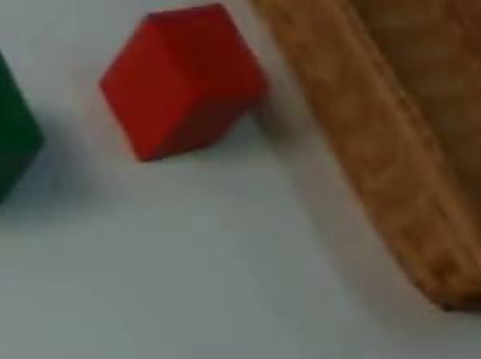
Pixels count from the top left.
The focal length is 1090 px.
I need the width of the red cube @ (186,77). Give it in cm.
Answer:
7.0 centimeters
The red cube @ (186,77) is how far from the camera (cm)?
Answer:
50.2 centimeters
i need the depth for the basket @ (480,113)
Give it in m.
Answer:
0.666 meters
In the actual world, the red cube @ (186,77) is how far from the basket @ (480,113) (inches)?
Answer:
9.9 inches
